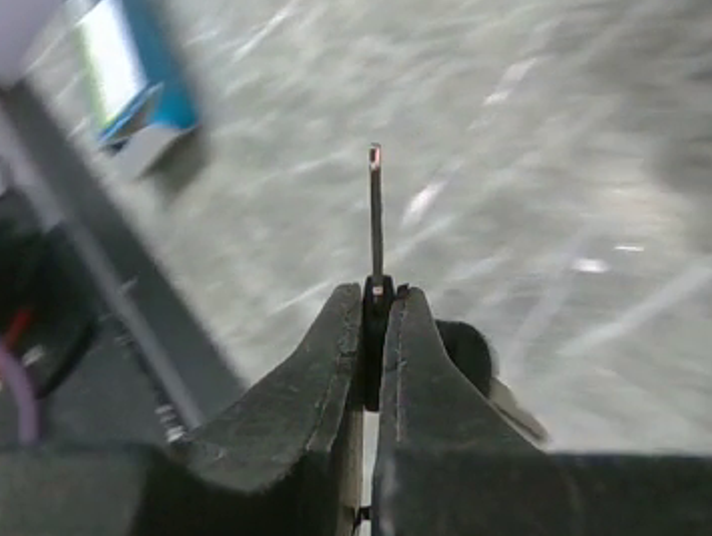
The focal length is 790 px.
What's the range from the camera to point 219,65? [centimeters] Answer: 48.5 cm.
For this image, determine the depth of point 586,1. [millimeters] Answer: 313 mm.
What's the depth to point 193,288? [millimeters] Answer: 426 mm.
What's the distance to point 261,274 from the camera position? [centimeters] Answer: 39.3 cm.
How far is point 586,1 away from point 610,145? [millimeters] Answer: 71 mm.
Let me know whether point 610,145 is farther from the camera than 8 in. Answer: Yes.
